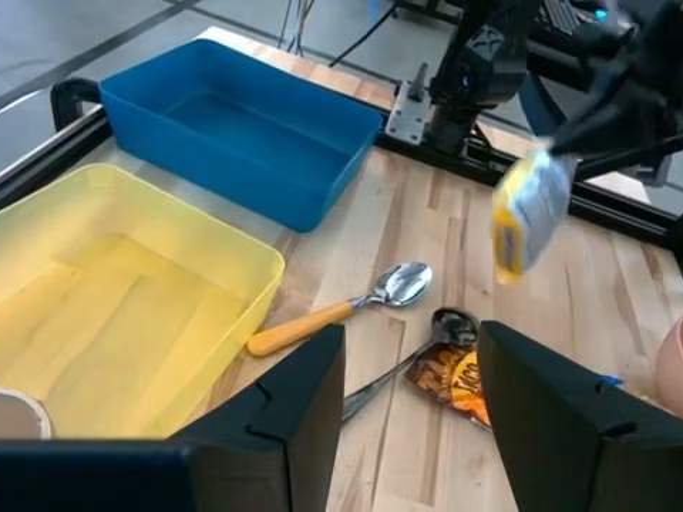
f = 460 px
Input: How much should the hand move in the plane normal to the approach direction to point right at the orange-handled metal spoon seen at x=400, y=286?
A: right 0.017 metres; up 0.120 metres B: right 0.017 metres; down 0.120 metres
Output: B
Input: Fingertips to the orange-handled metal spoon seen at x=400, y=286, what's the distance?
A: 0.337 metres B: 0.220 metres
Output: A
